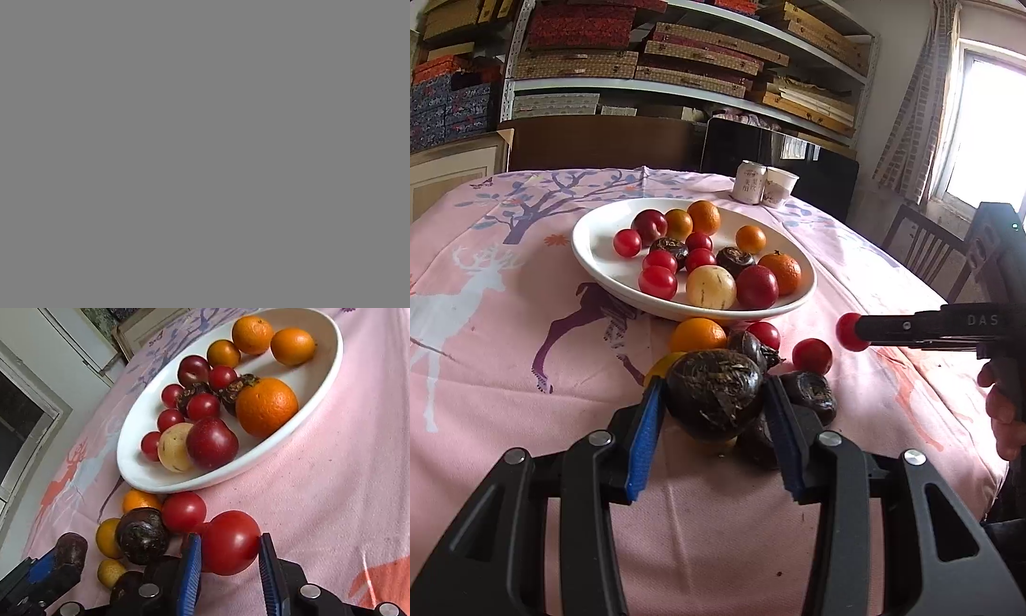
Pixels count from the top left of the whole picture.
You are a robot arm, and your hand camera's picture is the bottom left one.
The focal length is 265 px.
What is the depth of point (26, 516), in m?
0.974
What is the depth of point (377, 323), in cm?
21.3
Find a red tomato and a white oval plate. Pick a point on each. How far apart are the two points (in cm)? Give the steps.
Red tomato: at (231, 541), depth ≈ 12.1 cm
White oval plate: at (319, 397), depth ≈ 15.4 cm
Difference across the image ≈ 9.7 cm
Depth difference = 15.4 - 12.1 = 3.3 cm
Straight-line distance = √(difference across the image² + depth difference²) = √(9.7² + 3.3²) = 10.2 cm
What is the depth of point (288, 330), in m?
0.213
